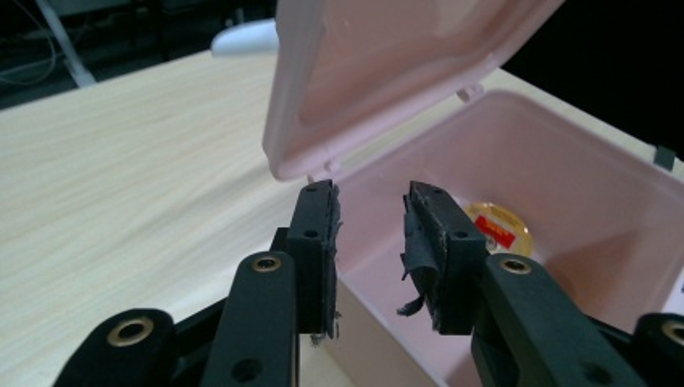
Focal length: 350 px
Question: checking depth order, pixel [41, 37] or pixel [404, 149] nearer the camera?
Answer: Pixel [404, 149].

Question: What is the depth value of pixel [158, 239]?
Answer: 12.0 inches.

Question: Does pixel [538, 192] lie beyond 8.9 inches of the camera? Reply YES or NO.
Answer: YES.

